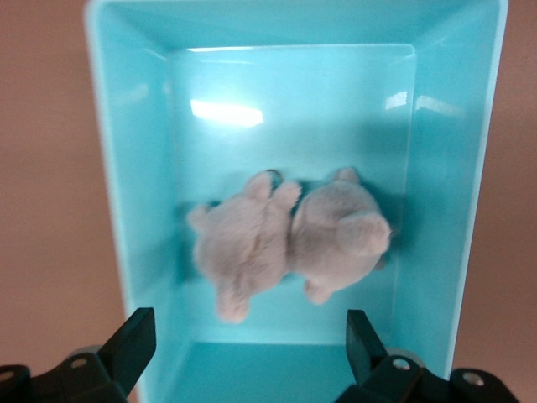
[INFO] sideways offset of the plush toy near (285, 238) from fingertips: Right: 22 millimetres
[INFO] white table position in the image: White table not visible
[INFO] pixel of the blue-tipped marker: Not in the image
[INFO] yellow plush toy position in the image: Can't see any yellow plush toy
